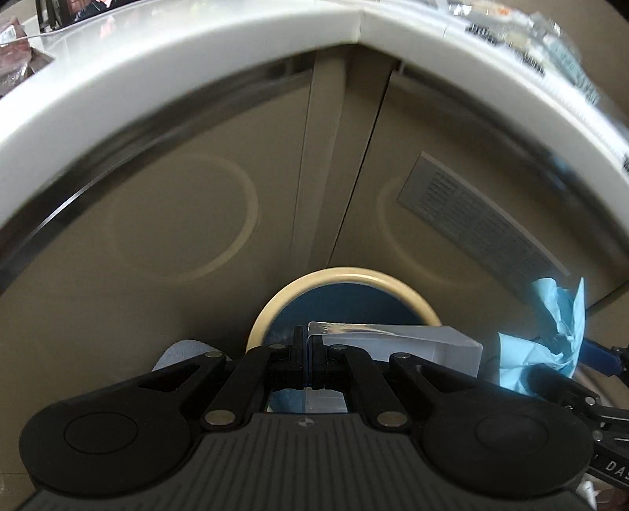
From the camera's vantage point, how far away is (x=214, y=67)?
136mm

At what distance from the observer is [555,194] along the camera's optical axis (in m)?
0.206

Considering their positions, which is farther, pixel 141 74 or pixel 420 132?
pixel 420 132

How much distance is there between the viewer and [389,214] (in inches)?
15.32

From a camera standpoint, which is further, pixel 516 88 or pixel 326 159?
pixel 326 159

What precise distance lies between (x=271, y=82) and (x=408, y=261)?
0.323m

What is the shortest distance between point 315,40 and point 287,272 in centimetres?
40.2

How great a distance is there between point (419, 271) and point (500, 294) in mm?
132

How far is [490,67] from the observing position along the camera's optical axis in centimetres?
16.4

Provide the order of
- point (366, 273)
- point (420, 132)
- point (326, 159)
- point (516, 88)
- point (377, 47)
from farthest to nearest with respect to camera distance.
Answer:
point (366, 273)
point (326, 159)
point (420, 132)
point (377, 47)
point (516, 88)

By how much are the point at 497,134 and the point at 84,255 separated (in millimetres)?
351

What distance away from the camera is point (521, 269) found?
288 millimetres

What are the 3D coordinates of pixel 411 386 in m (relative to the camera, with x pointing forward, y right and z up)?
(0.076, 0.030, -0.036)

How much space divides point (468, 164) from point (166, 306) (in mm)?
343

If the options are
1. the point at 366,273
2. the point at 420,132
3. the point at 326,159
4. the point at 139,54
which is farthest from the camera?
the point at 366,273

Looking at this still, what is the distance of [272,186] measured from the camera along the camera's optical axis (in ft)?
0.993

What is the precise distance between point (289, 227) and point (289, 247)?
5.3cm

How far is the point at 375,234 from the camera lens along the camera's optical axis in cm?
43.5

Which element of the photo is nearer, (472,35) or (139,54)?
(139,54)

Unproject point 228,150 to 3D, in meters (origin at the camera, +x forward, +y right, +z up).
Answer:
(0.211, -0.061, 0.086)

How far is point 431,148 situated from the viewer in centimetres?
28.0

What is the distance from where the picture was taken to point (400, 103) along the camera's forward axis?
0.268 m

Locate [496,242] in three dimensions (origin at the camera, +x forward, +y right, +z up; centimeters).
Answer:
(29.5, 22.4, 2.3)
